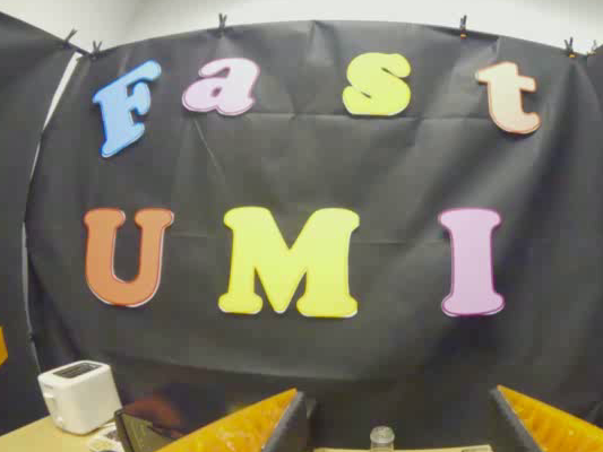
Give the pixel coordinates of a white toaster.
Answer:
[78,396]

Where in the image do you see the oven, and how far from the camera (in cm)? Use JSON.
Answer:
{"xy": [148, 428], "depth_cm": 48.7}

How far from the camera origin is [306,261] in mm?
891

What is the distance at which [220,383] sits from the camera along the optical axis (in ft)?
2.763

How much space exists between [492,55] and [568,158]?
0.483m

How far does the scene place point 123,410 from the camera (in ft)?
1.676

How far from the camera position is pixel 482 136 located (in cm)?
90.0

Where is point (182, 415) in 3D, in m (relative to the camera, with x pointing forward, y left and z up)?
(0.535, 0.235, -0.365)

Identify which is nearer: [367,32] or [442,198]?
[442,198]

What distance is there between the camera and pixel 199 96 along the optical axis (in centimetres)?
100.1

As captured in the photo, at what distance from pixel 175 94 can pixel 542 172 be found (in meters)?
1.117

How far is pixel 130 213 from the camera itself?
0.930 meters

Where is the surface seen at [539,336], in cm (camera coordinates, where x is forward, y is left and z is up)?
(74.5, -61.0, -32.6)

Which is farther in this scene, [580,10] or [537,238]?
[580,10]

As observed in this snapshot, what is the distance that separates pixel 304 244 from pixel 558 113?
0.906 m

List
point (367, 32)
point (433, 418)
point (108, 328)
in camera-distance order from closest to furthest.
point (433, 418) < point (108, 328) < point (367, 32)

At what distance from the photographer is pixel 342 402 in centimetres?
79.1

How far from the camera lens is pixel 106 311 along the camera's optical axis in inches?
34.53

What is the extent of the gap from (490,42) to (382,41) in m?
0.392
